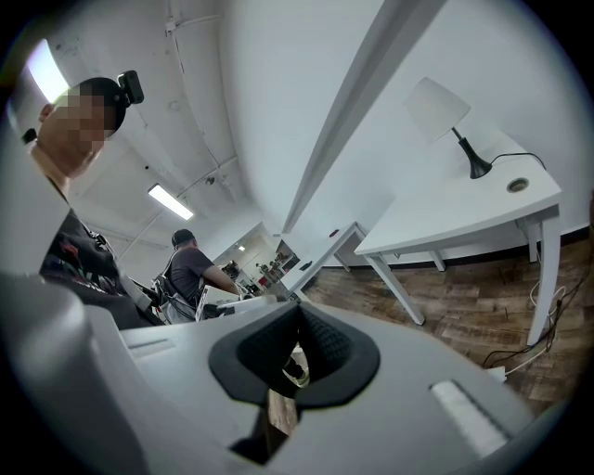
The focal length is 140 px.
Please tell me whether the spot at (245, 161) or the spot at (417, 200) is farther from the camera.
The spot at (245, 161)

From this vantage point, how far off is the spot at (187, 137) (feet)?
5.1 ft

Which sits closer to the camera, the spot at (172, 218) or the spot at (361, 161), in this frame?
The spot at (361, 161)

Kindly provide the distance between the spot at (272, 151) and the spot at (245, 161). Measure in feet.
3.9 ft

